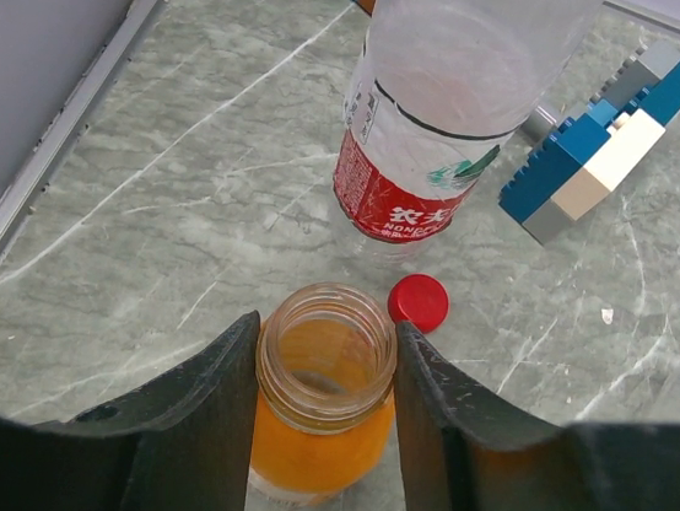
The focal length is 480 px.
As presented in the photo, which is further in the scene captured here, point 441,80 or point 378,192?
point 378,192

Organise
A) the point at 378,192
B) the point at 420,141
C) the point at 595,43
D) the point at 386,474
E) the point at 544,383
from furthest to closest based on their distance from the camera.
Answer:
the point at 595,43 → the point at 544,383 → the point at 386,474 → the point at 378,192 → the point at 420,141

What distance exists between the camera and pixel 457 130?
0.505ft

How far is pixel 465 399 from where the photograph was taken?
85mm

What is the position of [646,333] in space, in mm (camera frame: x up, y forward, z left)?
(-47, 282, -185)

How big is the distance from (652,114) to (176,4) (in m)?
0.30

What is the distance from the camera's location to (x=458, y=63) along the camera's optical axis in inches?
5.42

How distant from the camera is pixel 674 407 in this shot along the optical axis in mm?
266

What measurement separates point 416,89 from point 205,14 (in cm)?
23.5

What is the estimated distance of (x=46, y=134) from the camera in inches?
11.12

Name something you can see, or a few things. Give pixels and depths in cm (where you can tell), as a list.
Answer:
- red-labelled clear bottle (414, 183)
- blue-and-white block (598, 154): 24.6 cm
- red cap (419, 302): 25.3 cm
- small orange bottle (323, 453): 13.8 cm
- table (144, 221): 26.0 cm

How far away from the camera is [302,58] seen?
0.32 m

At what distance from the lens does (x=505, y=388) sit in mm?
254

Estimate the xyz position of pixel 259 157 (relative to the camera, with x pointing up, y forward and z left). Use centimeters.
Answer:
(5.7, 28.7, 4.7)

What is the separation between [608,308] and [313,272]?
18.0 cm

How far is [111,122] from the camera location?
0.28 m

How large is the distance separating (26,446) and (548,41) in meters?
0.14

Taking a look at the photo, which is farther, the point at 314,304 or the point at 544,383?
the point at 544,383
